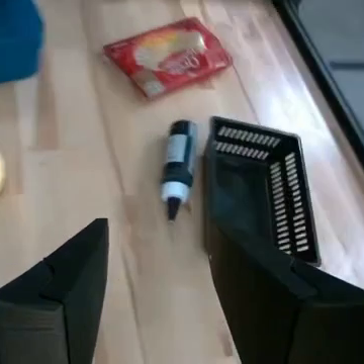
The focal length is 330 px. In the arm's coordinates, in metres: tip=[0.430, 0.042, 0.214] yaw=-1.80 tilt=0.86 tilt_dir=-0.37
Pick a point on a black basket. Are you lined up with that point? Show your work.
Black basket: pixel (257, 187)
Where the gripper would land if lowered straight down: (105, 314)
Offset right in the picture: about 0.179 m
Offset up in the picture: about 0.149 m
Picture right, in the arm's axes = (cos(yaw), sin(yaw)) = (cos(-1.80), sin(-1.80)) = (-0.227, -0.974)
Picture up, in the arm's axes = (-sin(yaw), cos(yaw)) = (0.974, -0.227)
Move = offset right * picture right + offset up * picture up = 0.179 * (-0.227, -0.974) + 0.149 * (0.974, -0.227) = (0.104, -0.208) m
Goal = tip + move = (0.430, 0.042) + (0.104, -0.208) = (0.534, -0.166) m
Distance to move = sqrt(0.104^2 + (-0.208)^2) = 0.233 m
Lined up (within 0.02 m)? 0.233 >= 0.02, so no
